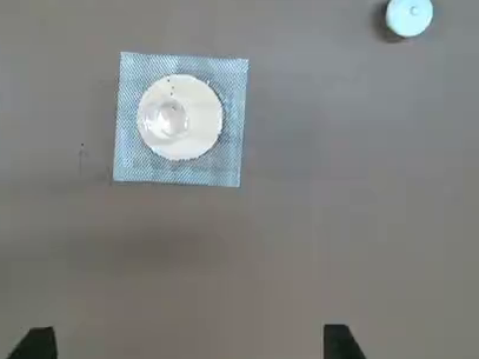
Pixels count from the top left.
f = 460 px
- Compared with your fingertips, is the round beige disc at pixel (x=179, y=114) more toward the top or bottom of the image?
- Top
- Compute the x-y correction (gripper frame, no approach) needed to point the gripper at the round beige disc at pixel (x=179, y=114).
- Left 0.031 m, up 0.073 m
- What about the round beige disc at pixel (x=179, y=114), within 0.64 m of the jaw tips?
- Yes
